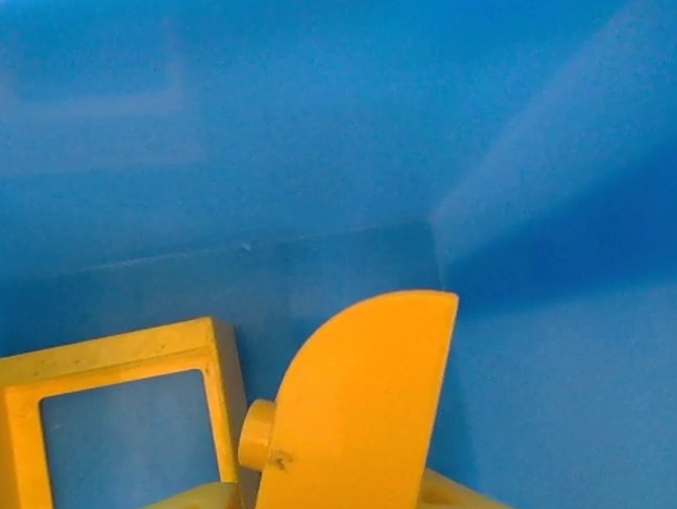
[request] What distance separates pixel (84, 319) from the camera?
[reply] 147 millimeters
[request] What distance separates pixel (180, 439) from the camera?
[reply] 143 millimeters
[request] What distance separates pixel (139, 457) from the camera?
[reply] 142 millimeters
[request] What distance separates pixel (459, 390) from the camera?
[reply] 149 millimeters
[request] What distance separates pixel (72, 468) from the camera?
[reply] 140 millimeters
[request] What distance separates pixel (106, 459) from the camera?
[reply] 141 millimeters
